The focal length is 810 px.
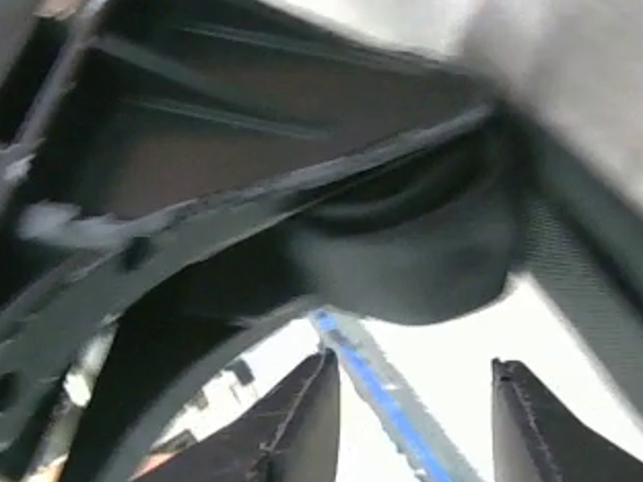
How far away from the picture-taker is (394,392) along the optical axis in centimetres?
40.4

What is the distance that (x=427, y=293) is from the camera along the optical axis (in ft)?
0.581

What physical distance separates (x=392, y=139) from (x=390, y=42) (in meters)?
0.063

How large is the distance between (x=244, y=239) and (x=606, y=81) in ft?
0.267

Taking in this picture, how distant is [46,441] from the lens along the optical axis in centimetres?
18.0

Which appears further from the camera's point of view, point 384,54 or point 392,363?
point 392,363

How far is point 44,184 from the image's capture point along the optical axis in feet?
0.500

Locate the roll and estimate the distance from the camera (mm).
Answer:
[409,254], 168 mm

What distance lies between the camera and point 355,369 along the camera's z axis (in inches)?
17.35

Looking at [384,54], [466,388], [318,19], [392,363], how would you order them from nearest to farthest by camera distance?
[384,54]
[318,19]
[466,388]
[392,363]

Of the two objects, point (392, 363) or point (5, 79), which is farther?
point (392, 363)

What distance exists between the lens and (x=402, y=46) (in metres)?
0.207

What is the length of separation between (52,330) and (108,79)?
5.2cm

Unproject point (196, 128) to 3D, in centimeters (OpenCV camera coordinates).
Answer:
(-2.4, -2.2, 16.2)

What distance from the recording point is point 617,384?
0.630 ft

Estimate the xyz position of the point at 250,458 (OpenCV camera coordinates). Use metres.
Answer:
(-0.008, 0.025, 0.095)

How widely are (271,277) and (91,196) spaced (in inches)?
1.59

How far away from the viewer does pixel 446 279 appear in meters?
0.176
